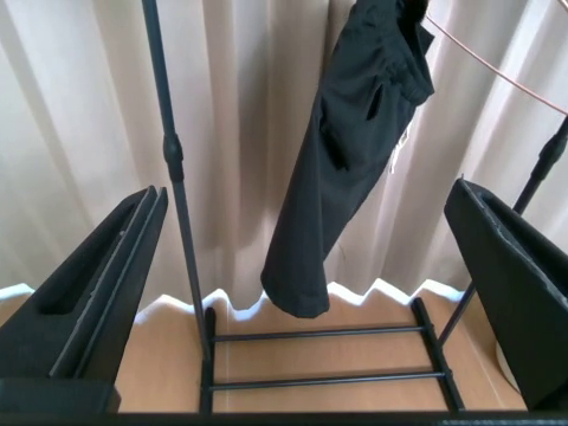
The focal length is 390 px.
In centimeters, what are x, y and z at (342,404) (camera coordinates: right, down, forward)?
(18.2, 59.6, 120.8)

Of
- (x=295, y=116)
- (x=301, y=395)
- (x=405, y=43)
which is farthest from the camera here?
(x=301, y=395)

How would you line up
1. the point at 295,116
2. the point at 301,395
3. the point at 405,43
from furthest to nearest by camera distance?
the point at 301,395 → the point at 295,116 → the point at 405,43

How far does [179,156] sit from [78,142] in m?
0.38

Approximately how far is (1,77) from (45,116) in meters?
0.11

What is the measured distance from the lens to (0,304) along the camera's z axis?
1.42 m

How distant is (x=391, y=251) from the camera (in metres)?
1.43

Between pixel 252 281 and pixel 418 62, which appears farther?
pixel 252 281

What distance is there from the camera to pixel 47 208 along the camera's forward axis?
1.11m

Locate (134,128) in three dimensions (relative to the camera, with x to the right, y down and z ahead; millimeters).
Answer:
(-358, -203, 919)

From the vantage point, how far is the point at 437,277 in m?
1.56

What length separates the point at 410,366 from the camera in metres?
1.32

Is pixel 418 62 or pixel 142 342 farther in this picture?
pixel 142 342

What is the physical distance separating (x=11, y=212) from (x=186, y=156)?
0.57 meters

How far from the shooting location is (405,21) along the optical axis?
0.56 meters

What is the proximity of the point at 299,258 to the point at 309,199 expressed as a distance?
0.296 ft

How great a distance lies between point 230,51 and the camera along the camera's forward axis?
2.664 feet

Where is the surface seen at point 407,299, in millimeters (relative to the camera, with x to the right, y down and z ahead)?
(477, 336, 1506)

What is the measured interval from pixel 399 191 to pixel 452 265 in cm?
46.6

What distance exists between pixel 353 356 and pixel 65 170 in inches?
41.79

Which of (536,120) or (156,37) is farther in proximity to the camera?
(536,120)

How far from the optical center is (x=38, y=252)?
4.107 ft

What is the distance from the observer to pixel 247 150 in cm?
100.5
